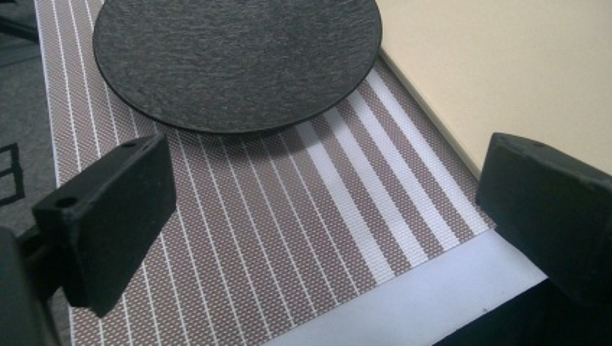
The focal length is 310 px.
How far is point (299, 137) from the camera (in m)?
0.21
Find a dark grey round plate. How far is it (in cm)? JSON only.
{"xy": [233, 67], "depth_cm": 22.7}
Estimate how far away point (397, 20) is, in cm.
26.5
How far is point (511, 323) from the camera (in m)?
0.17
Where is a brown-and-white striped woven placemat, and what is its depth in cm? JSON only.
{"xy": [324, 205], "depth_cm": 19.2}
